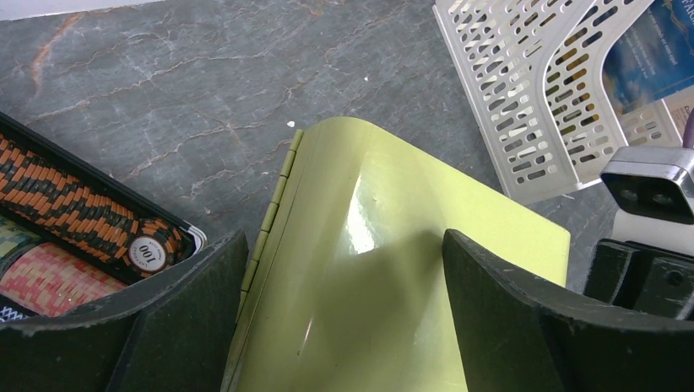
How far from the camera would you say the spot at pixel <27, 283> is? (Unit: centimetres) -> about 22.8 cm
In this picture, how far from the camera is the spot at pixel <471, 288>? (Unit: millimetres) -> about 116 mm
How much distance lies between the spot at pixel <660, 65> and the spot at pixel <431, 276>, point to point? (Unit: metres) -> about 0.342 m
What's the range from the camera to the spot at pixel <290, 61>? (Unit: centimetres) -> about 36.3 cm
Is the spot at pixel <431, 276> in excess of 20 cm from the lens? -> no
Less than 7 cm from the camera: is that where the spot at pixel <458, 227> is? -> no
